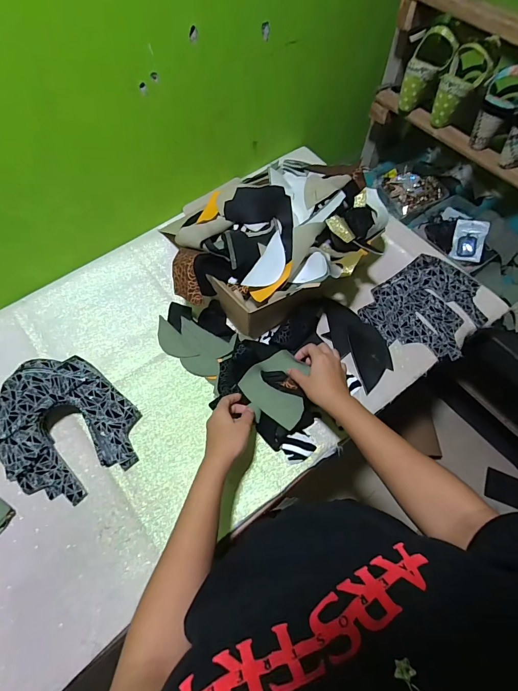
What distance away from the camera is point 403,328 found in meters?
0.669

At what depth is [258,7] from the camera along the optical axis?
565 millimetres

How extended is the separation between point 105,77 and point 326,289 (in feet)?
1.668

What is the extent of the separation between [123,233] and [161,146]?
0.641ft

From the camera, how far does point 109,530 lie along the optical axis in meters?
0.517

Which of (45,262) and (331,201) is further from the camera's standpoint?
(45,262)

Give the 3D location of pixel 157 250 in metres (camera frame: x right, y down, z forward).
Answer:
(-0.218, -0.205, 0.745)

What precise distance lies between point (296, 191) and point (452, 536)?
0.553 meters

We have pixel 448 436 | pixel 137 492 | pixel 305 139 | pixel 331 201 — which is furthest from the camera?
pixel 448 436

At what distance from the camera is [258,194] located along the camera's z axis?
62.3 cm

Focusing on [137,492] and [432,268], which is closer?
[137,492]

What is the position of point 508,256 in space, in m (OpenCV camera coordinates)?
(0.623, -0.222, 0.868)

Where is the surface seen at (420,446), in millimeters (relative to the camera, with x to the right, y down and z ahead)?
(597, 372, 1282)

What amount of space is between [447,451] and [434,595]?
1.182 metres

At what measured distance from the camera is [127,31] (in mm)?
498

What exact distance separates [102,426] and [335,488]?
79.4 cm

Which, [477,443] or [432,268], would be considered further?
[477,443]

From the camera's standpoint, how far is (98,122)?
571 millimetres

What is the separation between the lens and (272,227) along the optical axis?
0.604 metres

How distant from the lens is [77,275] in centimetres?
72.1

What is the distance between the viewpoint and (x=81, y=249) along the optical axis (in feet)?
2.391

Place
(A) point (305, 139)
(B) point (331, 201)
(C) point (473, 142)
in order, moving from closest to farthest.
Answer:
(B) point (331, 201) → (C) point (473, 142) → (A) point (305, 139)

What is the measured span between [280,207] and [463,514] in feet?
1.685
